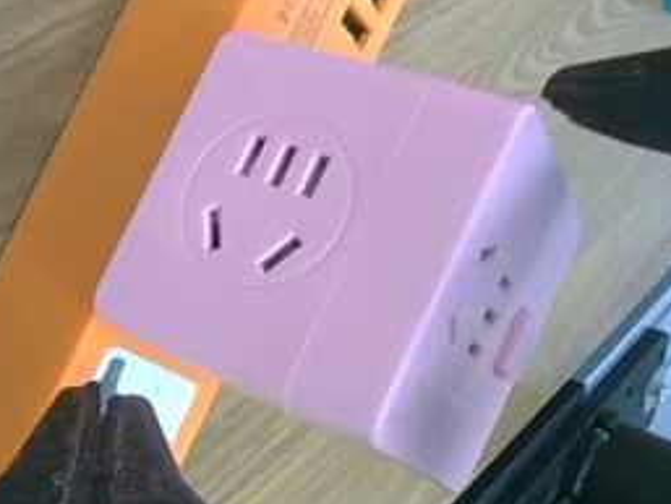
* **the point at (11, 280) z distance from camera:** 19.9 centimeters
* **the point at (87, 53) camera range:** 20.9 centimeters
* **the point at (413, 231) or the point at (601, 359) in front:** the point at (413, 231)
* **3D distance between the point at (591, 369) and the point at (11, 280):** 41.1 centimeters
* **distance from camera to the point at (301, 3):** 21.4 centimeters
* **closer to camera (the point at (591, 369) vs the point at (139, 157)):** the point at (139, 157)
